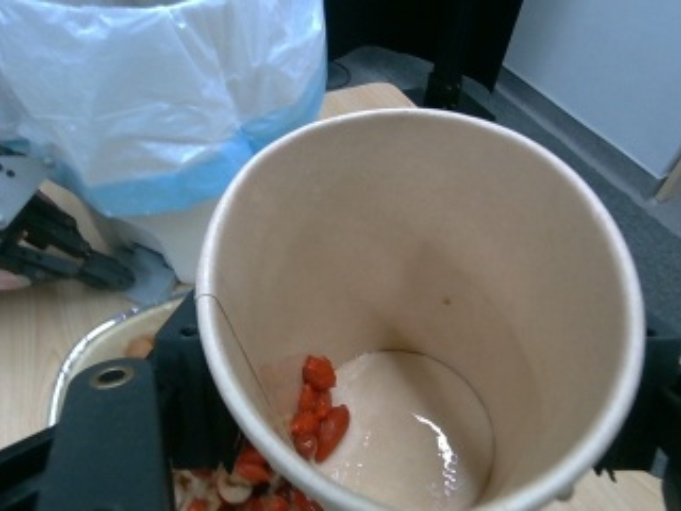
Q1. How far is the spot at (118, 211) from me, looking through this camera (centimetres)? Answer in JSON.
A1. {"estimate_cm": 30.9}

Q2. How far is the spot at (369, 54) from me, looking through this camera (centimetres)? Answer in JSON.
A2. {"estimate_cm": 192.9}

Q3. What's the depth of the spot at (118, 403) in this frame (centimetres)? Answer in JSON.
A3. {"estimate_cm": 6.1}

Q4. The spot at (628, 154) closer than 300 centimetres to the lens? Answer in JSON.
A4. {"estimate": true}

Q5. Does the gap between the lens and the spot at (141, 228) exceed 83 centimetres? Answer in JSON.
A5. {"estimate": false}

